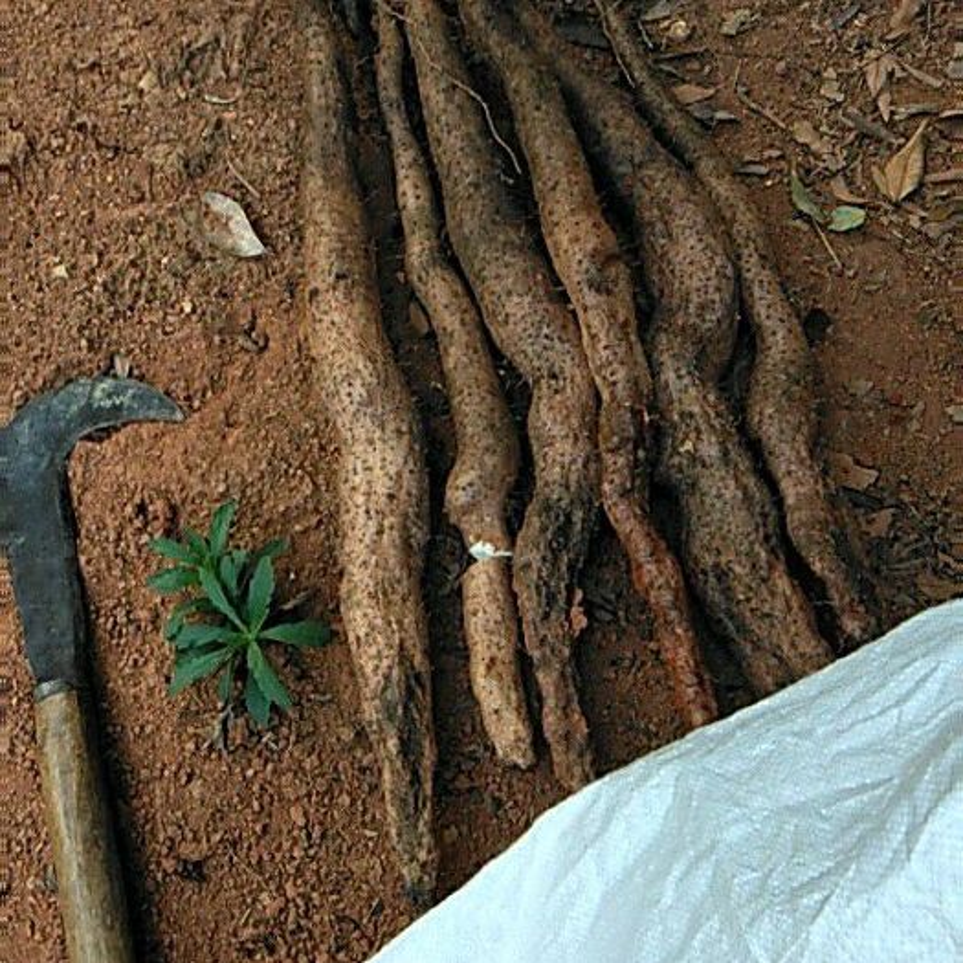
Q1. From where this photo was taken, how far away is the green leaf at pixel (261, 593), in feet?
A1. 5.7

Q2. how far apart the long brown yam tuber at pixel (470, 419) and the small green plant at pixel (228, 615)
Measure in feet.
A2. 0.9

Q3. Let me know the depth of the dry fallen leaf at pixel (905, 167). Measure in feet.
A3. 6.5

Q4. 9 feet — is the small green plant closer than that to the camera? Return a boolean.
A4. True

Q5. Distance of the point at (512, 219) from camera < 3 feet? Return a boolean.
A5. False

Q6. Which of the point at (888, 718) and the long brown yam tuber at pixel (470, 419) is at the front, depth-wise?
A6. point at (888, 718)

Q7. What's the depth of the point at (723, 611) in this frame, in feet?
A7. 5.7

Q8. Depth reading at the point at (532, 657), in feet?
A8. 5.6

